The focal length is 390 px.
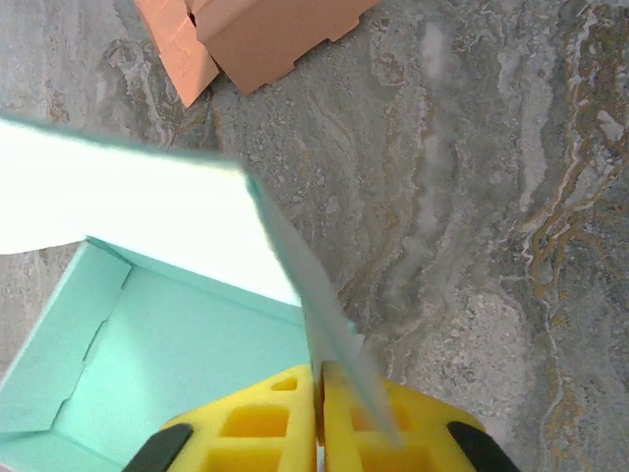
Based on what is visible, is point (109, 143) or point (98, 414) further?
point (109, 143)

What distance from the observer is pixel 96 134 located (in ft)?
0.866

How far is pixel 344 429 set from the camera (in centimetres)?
6.2

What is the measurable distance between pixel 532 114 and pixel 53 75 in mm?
323

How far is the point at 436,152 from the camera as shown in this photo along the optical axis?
0.205 metres

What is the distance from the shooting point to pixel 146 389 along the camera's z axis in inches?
8.23

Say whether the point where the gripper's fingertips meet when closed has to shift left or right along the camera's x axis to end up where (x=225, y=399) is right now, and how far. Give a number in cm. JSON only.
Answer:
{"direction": "left", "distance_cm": 1.8}

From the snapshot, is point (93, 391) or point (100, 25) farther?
point (100, 25)

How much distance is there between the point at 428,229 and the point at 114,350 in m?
0.187

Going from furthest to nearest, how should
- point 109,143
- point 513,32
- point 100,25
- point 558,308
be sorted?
point 100,25
point 109,143
point 513,32
point 558,308

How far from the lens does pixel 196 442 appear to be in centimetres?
5.9

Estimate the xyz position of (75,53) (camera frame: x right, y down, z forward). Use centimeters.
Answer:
(-17.7, -13.5, 28.0)

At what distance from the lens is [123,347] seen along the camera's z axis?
8.51 inches

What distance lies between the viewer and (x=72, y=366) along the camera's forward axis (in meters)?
0.209

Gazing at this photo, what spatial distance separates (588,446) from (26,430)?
0.273 meters

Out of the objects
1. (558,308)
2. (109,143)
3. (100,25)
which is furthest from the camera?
(100,25)

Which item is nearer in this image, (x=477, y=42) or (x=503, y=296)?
(x=503, y=296)

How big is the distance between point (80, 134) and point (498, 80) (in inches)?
10.61

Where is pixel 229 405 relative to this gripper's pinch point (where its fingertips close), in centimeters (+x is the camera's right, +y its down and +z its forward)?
(-1.7, -0.4, -2.3)

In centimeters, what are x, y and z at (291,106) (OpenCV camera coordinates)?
(-1.5, -7.8, 23.0)

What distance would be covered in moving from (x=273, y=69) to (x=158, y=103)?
85 millimetres

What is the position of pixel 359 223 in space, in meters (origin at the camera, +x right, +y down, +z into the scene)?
(0.024, -0.007, 0.211)

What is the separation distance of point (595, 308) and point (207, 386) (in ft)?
0.643

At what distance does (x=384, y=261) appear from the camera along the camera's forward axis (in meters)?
0.204

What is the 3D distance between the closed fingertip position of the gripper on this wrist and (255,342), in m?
0.119

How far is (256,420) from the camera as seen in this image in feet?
0.238

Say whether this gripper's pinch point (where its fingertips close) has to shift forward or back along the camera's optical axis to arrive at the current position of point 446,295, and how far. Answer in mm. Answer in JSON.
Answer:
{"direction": "forward", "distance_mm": 101}
